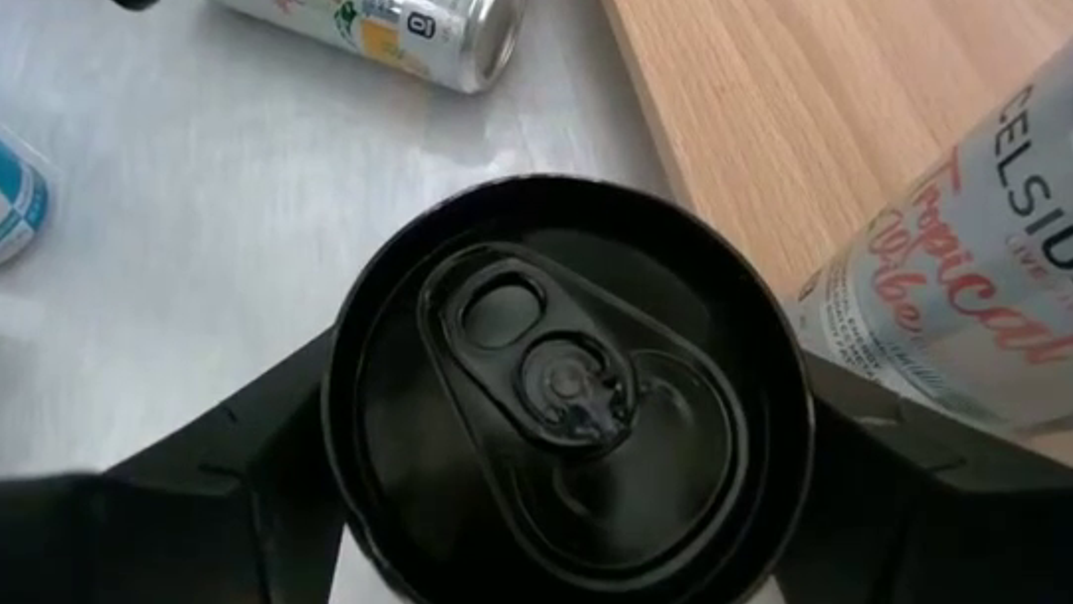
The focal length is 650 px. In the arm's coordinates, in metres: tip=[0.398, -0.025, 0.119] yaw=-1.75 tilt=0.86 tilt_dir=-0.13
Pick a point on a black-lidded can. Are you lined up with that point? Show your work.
Black-lidded can: at (569, 408)
Where the gripper would land if lowered vertically: (542, 356)
Error right in the picture: about 0.002 m
Error up in the picture: about -0.017 m
Picture right, in the arm's axes = (cos(yaw), sin(yaw)) = (cos(-1.75), sin(-1.75)) = (-0.178, -0.984)
Picture up, in the arm's axes = (-sin(yaw), cos(yaw)) = (0.984, -0.178)
Move = error right * picture right + error up * picture up = 0.002 * (-0.178, -0.984) + (-0.017) * (0.984, -0.178) = (-0.017, 0.001) m
Goal = tip + move = (0.398, -0.025) + (-0.017, 0.001) = (0.381, -0.024) m
Distance to move = sqrt((-0.017)^2 + 0.001^2) = 0.017 m
Lined up (within 0.02 m)? 0.017 < 0.02, so yes
